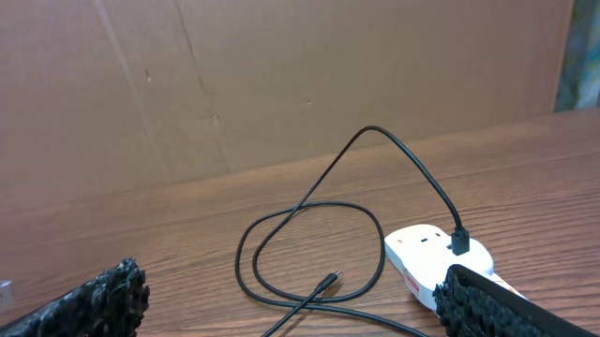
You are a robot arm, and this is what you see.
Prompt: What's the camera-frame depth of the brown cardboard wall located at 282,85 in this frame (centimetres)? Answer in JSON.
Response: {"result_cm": 57.7}

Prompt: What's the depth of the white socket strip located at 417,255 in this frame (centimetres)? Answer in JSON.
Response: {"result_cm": 27.0}

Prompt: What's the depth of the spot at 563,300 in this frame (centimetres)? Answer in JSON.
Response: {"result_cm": 25.6}

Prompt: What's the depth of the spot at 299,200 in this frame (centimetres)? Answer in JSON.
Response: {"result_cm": 49.1}

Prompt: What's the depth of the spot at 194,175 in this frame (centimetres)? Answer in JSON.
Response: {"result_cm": 66.2}

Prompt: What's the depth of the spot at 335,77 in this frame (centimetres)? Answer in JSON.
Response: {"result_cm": 56.9}

